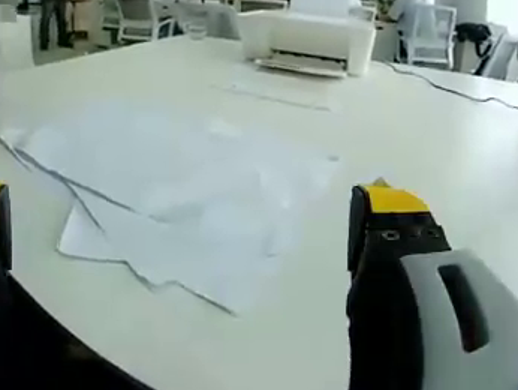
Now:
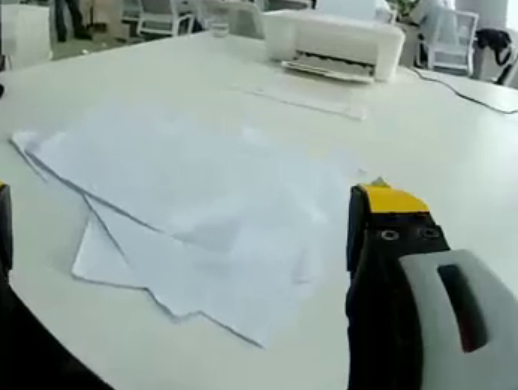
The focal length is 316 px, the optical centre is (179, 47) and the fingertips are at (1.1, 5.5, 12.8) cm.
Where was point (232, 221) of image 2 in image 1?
[207, 204]
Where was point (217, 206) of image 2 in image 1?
[193, 191]
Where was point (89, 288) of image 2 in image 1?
[72, 263]
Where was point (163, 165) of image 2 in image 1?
[141, 156]
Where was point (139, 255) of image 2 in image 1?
[119, 234]
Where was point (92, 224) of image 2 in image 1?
[76, 208]
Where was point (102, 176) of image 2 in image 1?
[84, 165]
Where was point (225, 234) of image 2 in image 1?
[199, 215]
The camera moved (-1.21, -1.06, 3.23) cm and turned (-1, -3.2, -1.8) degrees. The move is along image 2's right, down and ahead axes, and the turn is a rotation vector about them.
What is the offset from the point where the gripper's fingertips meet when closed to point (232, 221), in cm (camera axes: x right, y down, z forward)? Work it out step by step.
In image 1: (207, 204)
Lens distortion: too large to triangulate
Estimated depth ≈ 27.3 cm
Right of the camera ≈ 5.3 cm
Down from the camera ≈ 17.1 cm
Offset = (right, down, depth) - fingertips = (5.3, 17.1, 27.3) - (1.1, 5.5, 12.8) = (4.2, 11.6, 14.5) cm
Between the fingers? no
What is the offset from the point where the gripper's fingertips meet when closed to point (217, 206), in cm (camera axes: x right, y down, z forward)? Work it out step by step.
In image 1: (193, 191)
Lens distortion: too large to triangulate
Estimated depth ≈ 29.7 cm
Right of the camera ≈ 4.0 cm
Down from the camera ≈ 16.5 cm
Offset = (right, down, depth) - fingertips = (4.0, 16.5, 29.7) - (1.1, 5.5, 12.8) = (2.9, 11.0, 16.9) cm
Between the fingers? no
